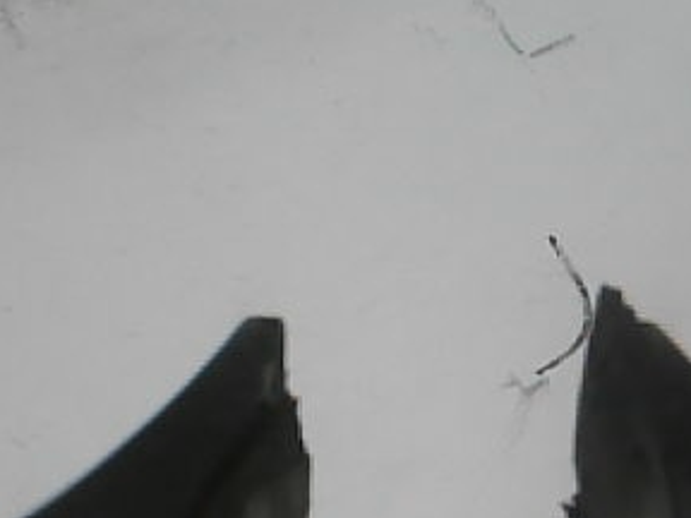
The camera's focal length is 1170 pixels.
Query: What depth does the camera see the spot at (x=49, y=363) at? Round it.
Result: The camera's distance to the spot at (x=49, y=363) comes out to 34 centimeters.
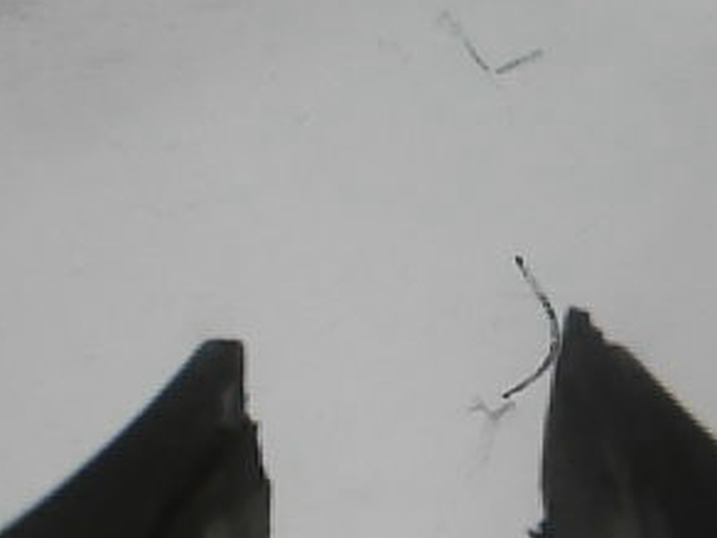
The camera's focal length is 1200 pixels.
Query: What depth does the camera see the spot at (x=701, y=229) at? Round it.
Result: The camera's distance to the spot at (x=701, y=229) comes out to 35 centimeters.
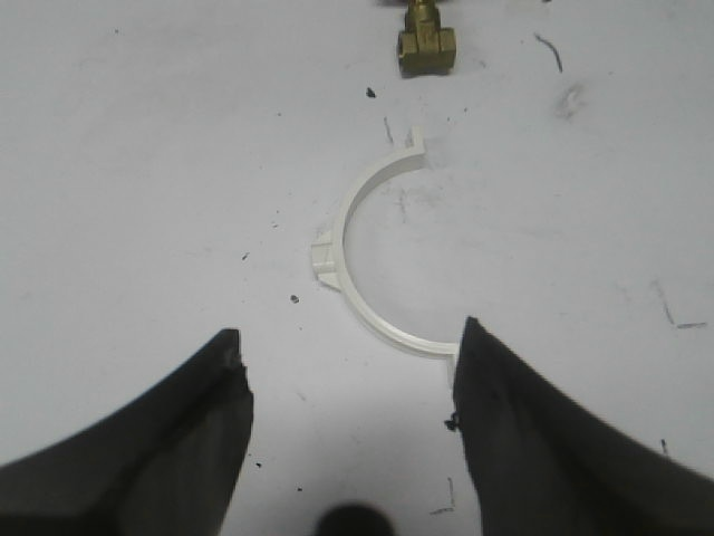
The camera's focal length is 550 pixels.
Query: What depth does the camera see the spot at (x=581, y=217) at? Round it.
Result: The camera's distance to the spot at (x=581, y=217) comes out to 33 centimeters.
